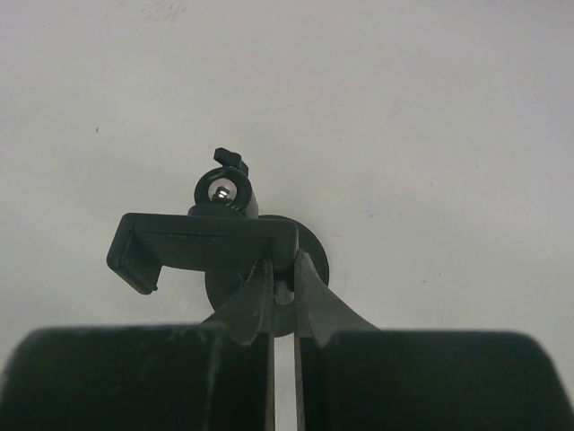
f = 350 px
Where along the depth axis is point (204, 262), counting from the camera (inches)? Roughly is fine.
6 in

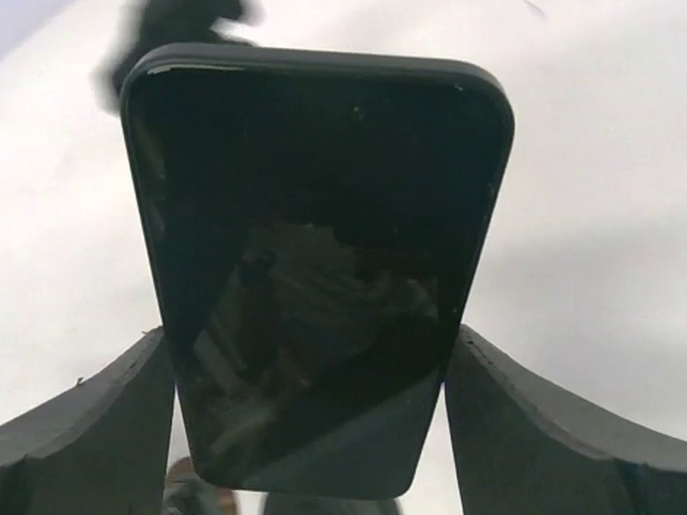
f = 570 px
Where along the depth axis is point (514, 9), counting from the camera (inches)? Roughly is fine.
15 in

